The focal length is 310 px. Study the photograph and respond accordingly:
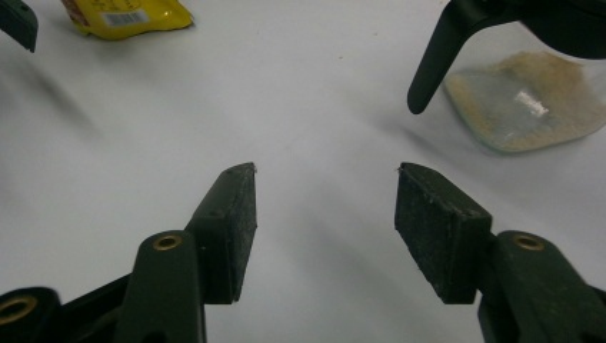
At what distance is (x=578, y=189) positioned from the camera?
0.513ft

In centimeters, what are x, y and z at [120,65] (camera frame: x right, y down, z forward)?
(-13.9, -8.1, 23.6)

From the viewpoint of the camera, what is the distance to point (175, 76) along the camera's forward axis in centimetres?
22.4

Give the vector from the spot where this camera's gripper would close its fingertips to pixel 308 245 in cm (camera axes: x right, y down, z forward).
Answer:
(-0.6, 3.0, 4.1)

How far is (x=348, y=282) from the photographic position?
5.63 inches

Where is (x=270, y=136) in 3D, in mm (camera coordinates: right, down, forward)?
(-19, -21, 189)

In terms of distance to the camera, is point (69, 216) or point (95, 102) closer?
point (69, 216)

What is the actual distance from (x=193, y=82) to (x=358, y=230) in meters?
0.154

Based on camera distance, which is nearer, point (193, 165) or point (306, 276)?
point (306, 276)

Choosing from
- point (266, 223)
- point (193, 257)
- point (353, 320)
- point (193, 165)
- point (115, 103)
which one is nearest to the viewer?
point (193, 257)

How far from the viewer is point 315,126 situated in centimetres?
19.1

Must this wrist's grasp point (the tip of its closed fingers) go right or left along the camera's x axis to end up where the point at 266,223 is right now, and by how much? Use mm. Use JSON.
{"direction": "left", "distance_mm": 27}

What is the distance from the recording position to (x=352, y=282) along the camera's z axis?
5.63 inches

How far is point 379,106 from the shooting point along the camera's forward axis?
19.5 cm

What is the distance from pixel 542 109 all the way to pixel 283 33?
18.0 centimetres

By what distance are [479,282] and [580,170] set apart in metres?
0.141

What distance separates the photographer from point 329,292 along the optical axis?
14.2cm

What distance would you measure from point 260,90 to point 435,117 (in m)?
0.113

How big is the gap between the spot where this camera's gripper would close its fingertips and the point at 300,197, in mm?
56

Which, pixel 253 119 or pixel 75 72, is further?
pixel 75 72

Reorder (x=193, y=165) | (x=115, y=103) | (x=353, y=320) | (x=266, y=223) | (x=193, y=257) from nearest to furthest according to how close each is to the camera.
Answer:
(x=193, y=257) → (x=353, y=320) → (x=266, y=223) → (x=193, y=165) → (x=115, y=103)

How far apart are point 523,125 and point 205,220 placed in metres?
0.188

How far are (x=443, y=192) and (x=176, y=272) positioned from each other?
0.218 feet

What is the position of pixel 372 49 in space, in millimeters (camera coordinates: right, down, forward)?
(50, -87, 222)

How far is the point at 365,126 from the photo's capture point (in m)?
0.187

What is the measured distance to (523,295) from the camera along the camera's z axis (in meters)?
0.053

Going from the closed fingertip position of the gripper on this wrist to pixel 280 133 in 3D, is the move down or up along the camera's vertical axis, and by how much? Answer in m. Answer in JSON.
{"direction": "up", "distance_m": 0.029}
